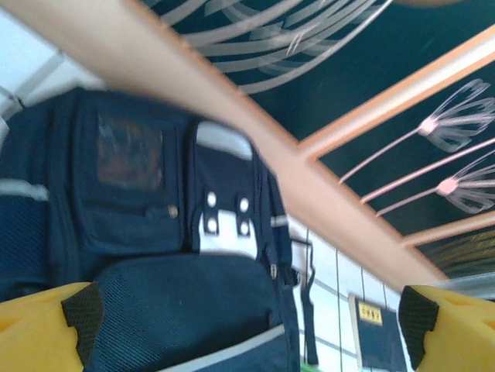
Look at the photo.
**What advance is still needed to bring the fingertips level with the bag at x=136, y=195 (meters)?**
roughly 0.211 m

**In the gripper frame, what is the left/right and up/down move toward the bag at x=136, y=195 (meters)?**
0.116 m left, then 0.076 m down

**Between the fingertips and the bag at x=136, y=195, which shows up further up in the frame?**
the bag at x=136, y=195

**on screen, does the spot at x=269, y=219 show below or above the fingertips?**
above

